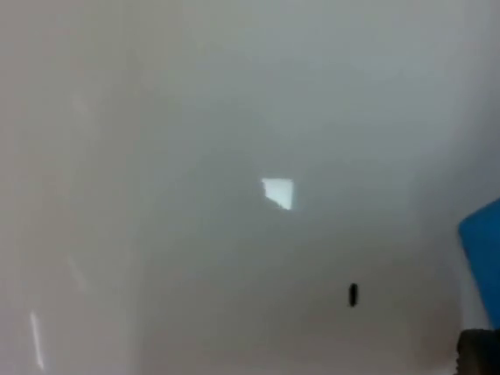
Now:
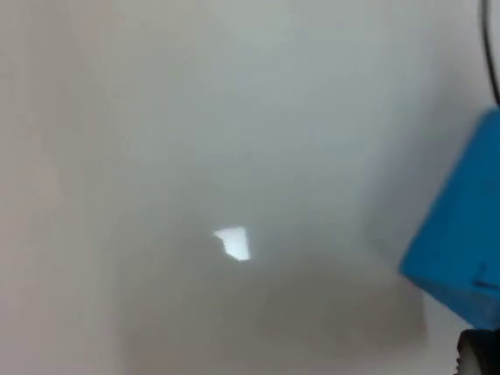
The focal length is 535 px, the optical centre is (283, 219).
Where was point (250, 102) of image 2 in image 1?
out of view
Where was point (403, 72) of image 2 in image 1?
out of view
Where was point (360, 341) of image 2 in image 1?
out of view
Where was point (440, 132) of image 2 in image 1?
out of view
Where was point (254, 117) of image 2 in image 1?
out of view
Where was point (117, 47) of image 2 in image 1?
out of view
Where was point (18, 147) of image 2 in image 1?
out of view
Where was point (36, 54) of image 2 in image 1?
out of view
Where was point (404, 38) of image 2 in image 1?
out of view
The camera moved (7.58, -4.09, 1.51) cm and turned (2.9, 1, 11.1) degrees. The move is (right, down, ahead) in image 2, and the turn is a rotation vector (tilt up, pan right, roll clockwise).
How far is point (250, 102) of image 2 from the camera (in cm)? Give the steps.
Same point in image 1: out of view, so can't triangulate
Depth by eye ≈ 14.0 cm
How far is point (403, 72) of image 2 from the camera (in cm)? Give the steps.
Same point in image 1: out of view, so can't triangulate
Depth by eye ≈ 15.7 cm
